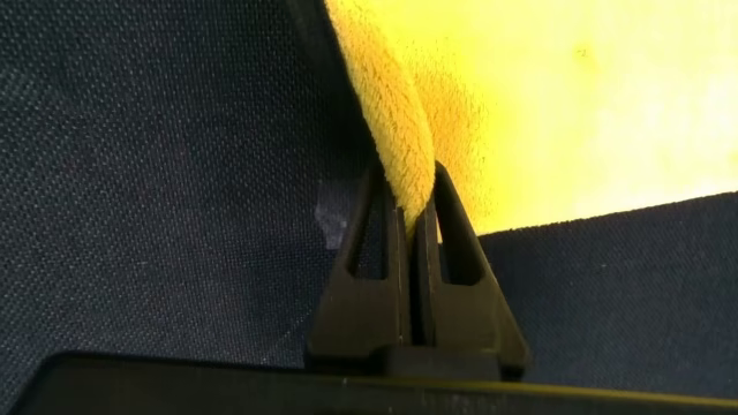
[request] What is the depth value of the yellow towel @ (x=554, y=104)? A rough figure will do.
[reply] About 5 in from the camera.
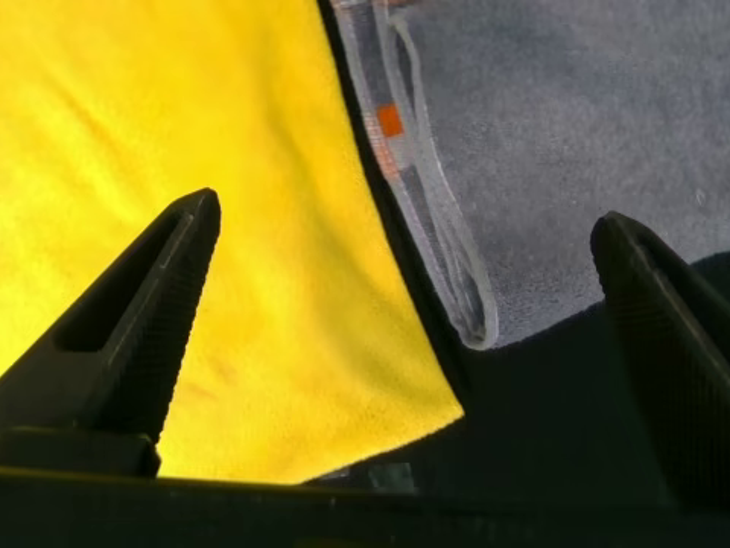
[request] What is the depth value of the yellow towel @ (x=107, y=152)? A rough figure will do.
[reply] About 8 in from the camera.
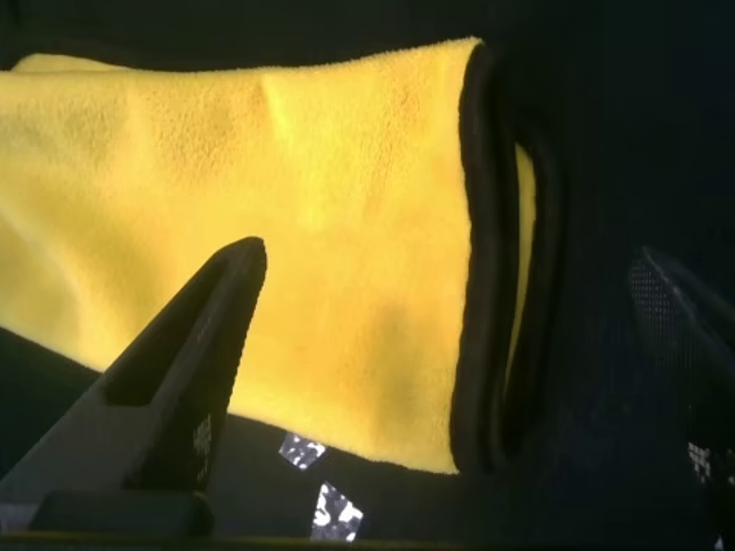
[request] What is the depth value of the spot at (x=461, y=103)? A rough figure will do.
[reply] About 6 in from the camera.
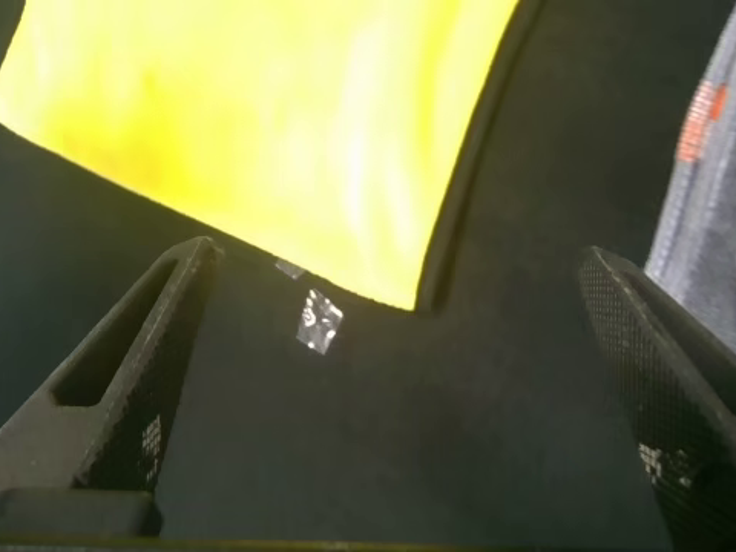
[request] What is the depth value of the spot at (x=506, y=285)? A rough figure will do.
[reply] About 9 in from the camera.
